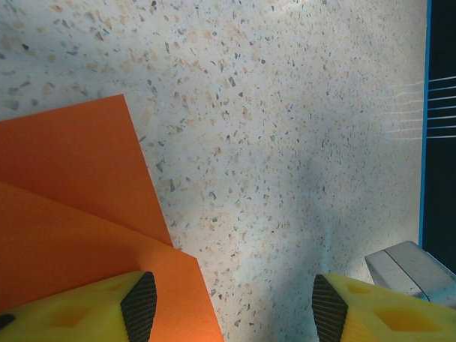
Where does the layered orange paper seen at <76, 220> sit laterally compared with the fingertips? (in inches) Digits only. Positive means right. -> -1.7
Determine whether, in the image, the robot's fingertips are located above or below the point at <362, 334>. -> above
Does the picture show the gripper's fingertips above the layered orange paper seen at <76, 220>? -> no
